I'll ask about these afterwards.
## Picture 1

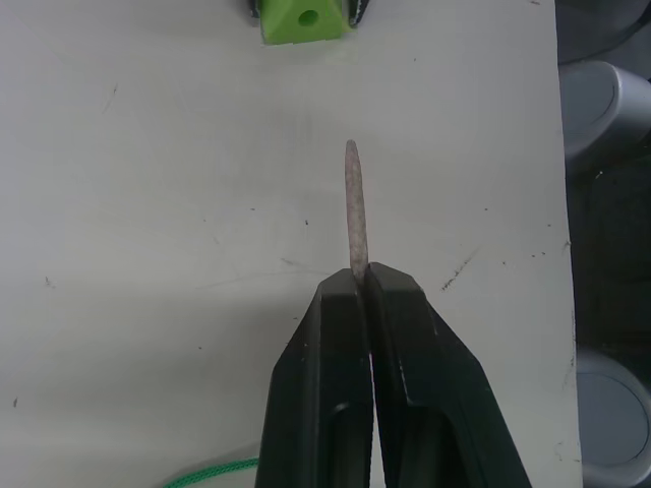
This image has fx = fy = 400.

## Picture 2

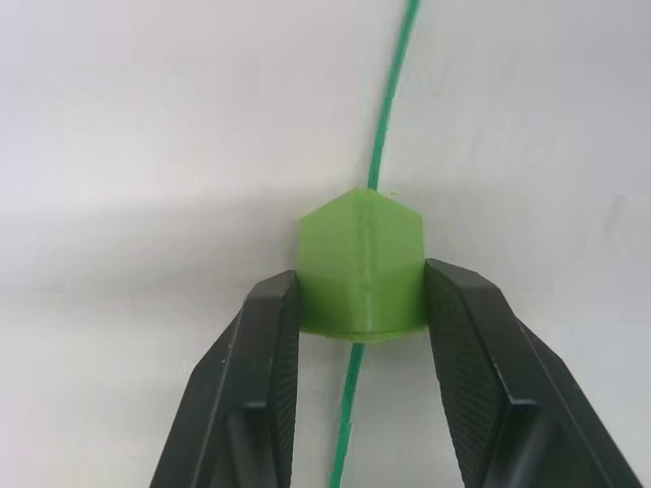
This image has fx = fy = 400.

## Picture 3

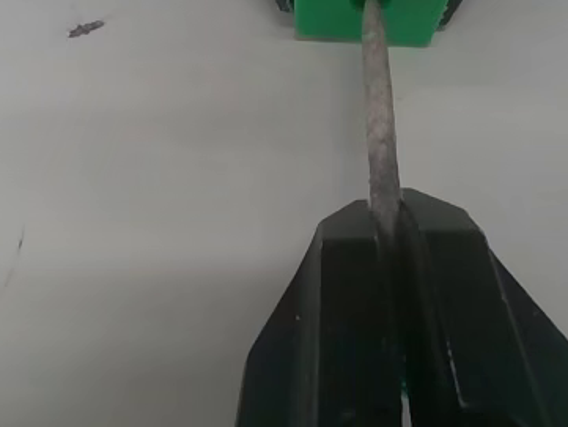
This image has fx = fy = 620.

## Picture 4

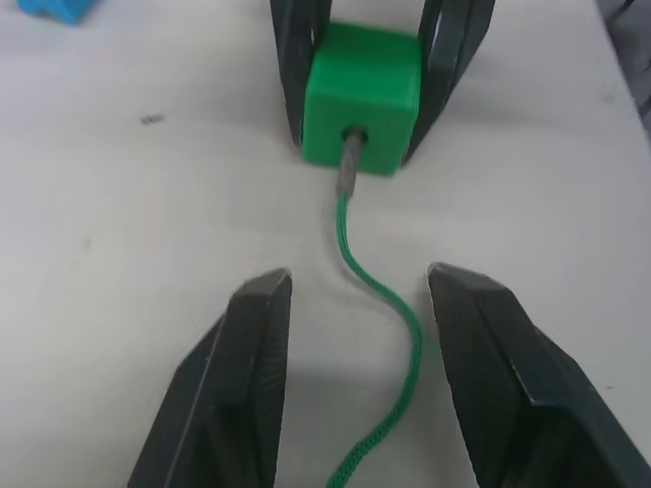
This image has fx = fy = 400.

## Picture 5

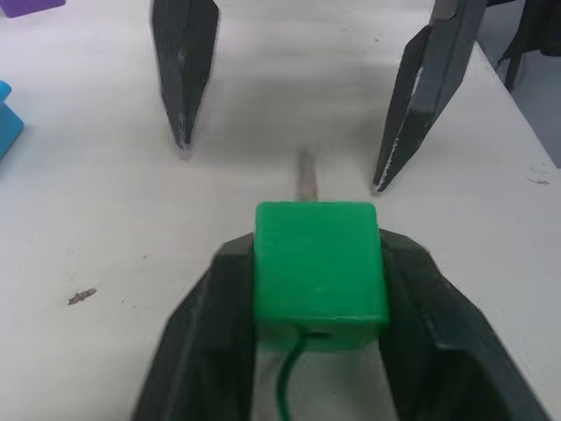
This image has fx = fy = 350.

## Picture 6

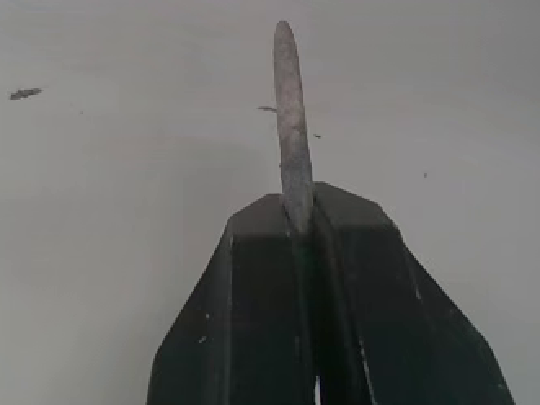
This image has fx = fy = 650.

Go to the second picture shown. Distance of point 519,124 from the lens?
10.4 centimetres.
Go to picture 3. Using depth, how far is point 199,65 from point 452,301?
8.0 centimetres.
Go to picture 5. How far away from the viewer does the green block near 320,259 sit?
7.5 centimetres.
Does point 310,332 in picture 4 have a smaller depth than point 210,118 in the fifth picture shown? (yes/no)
Yes.
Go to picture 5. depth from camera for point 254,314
7.1 centimetres.
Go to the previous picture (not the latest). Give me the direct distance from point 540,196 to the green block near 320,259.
10.1 centimetres.
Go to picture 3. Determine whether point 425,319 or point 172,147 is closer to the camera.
Point 425,319.
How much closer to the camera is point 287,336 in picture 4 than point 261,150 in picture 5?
4.5 centimetres.
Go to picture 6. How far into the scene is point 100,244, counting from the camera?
13.9 centimetres.
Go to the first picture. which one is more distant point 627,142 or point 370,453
Point 627,142.
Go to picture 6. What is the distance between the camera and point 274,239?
7.7 centimetres.
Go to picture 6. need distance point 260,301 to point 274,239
1.1 centimetres.
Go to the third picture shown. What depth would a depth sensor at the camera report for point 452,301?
6.6 centimetres.
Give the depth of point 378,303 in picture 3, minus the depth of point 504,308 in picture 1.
-7.0 centimetres.
